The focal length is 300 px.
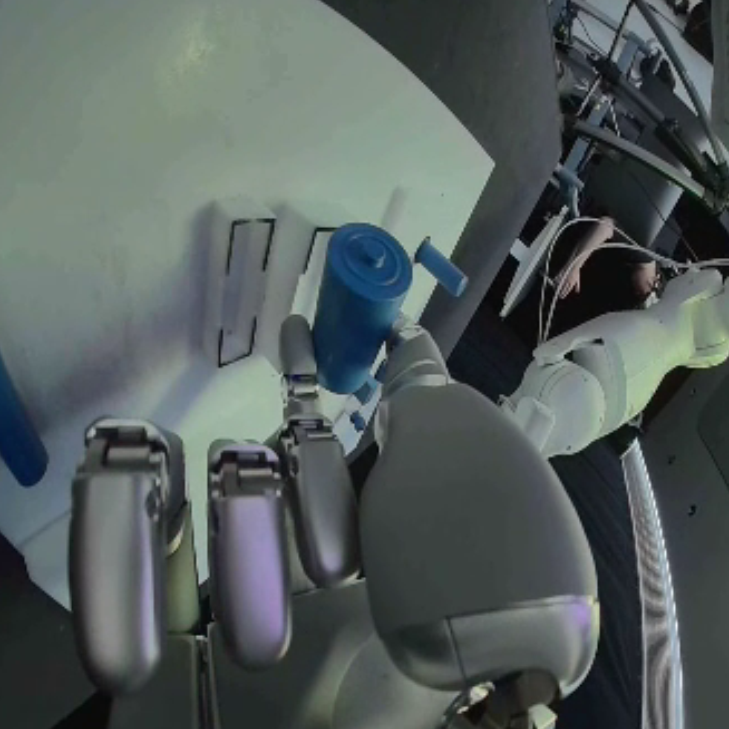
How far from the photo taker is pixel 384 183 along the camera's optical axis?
0.164 meters

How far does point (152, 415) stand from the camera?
11.8 centimetres

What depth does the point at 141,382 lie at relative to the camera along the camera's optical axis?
0.342ft

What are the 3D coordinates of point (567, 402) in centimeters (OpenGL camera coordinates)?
(22.6, -2.8, -28.9)

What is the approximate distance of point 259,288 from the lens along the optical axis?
118mm

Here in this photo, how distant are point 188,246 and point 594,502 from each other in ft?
7.808

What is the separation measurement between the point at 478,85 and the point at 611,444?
3522mm

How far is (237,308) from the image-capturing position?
115 mm

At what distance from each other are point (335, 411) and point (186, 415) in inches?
6.93

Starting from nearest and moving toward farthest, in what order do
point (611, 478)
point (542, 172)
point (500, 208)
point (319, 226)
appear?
point (319, 226) < point (500, 208) < point (542, 172) < point (611, 478)

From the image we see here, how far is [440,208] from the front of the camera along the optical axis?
0.234 meters

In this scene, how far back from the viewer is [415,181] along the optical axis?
18.6 cm

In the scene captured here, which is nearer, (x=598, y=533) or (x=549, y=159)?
(x=549, y=159)

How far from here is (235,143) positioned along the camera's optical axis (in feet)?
0.288

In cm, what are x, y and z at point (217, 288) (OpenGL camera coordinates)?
(-5.6, 2.4, -10.6)

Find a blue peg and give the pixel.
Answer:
(360, 306)

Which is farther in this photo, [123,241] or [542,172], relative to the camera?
[542,172]

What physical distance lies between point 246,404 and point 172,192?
118 mm
